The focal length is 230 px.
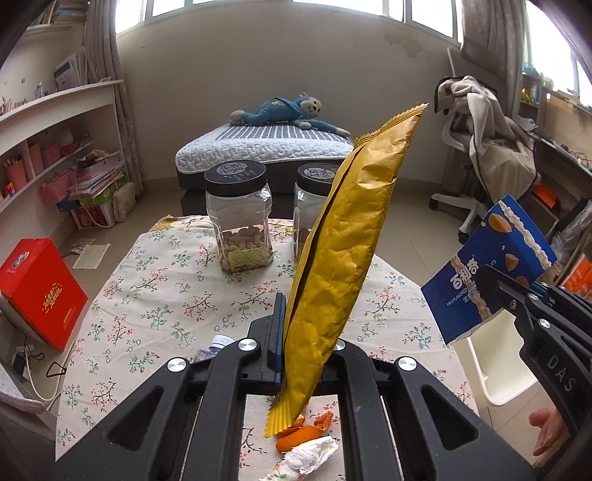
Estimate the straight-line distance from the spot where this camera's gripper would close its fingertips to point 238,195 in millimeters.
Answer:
202

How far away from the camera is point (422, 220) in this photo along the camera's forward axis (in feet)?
3.395

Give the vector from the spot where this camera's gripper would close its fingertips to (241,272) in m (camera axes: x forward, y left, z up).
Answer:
(0.248, 0.085, -0.012)

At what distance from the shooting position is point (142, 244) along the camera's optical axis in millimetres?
426

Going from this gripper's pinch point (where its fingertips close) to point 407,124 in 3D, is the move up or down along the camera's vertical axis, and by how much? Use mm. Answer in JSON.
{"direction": "up", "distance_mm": 78}

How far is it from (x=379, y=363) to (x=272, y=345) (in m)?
0.040

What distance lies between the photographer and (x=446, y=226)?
3.297ft

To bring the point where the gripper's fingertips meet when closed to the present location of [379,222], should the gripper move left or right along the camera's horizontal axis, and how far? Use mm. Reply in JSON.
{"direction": "right", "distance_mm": 25}

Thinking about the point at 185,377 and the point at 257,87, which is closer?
the point at 185,377

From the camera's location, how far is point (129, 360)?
0.231 meters

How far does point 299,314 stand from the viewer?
71 millimetres

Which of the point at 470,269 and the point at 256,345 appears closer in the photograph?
the point at 256,345

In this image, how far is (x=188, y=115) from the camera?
3.148ft

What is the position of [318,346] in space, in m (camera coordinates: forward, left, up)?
(0.063, -0.008, -0.030)

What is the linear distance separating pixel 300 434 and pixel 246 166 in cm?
35.6

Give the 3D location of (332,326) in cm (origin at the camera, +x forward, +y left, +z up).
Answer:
(6.2, -1.2, -2.3)

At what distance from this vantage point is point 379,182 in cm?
6.3

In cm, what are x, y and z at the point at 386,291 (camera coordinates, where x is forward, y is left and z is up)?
(35.6, -15.9, -7.8)

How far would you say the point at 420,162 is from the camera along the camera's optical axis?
1183 millimetres

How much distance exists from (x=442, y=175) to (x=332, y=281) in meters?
1.609

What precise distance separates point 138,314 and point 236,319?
169 mm

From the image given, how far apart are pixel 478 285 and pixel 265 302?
11.05 inches

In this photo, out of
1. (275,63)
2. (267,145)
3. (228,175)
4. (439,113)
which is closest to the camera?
(228,175)

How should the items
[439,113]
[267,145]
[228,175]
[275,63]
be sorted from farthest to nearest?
[439,113] → [275,63] → [267,145] → [228,175]

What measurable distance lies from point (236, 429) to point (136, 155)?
4.643 ft

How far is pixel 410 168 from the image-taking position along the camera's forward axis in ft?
3.974

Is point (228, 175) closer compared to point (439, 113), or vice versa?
point (228, 175)
